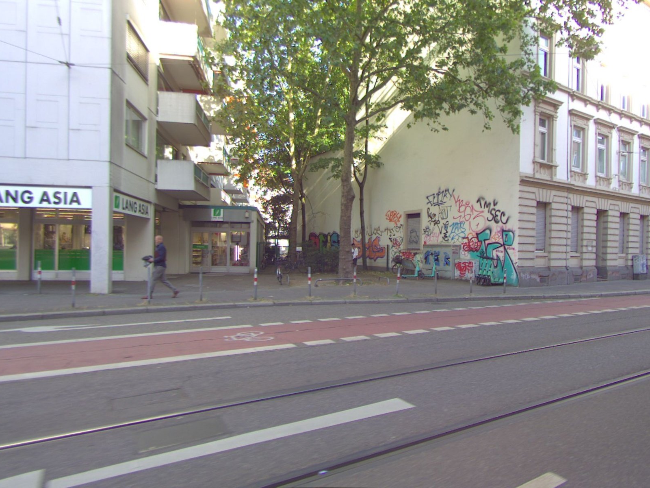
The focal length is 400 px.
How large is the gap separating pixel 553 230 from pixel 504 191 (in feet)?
10.3

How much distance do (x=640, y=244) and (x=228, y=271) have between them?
2334cm

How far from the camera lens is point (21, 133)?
12100 mm

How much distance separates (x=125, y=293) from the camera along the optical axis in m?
12.1

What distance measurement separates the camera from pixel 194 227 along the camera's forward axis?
22187 mm

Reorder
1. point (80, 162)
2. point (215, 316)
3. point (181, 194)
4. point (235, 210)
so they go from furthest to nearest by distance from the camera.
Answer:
point (235, 210) > point (181, 194) > point (80, 162) > point (215, 316)

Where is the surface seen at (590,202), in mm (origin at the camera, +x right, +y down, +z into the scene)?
(13099, -1948, 19634)

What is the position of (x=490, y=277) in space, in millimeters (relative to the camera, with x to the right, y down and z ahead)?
(6902, 1342, 16617)

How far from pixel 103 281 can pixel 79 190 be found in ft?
9.06

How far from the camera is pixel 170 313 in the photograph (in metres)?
9.39

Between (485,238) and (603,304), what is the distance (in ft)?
22.2

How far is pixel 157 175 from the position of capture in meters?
16.9

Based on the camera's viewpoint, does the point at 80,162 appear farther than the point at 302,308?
Yes

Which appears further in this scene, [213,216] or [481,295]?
[213,216]

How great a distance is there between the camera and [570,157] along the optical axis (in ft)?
63.1

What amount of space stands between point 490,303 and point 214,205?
48.2ft

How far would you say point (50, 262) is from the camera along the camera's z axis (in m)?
16.3

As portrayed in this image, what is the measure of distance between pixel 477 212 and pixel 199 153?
16714 mm

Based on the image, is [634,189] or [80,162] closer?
[80,162]

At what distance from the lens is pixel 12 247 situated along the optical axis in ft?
52.9

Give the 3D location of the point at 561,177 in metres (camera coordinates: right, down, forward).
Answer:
(10.79, -2.90, 18.17)

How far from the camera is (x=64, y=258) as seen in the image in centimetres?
1633

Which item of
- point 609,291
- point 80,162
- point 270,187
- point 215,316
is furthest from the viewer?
point 270,187
